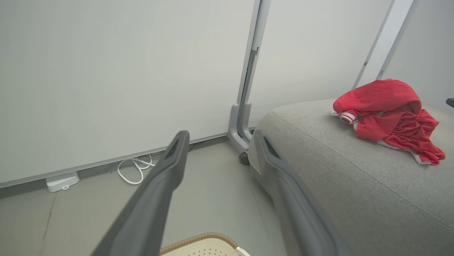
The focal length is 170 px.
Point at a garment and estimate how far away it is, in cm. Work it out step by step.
Pixel: (378, 107)
Edges: (383, 144), (408, 85)
Apparent size = sqrt((408 - 383)^2 + (144 - 85)^2) = 64 px
Real size: about 14.3 cm
Depth = focal length * real size / apparent size = 170 * 14.3 / 64 = 38.0 cm
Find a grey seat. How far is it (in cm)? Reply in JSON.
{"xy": [383, 196], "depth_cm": 32.2}
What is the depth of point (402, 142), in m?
0.39
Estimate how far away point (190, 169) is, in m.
0.76
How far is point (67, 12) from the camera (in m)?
0.40
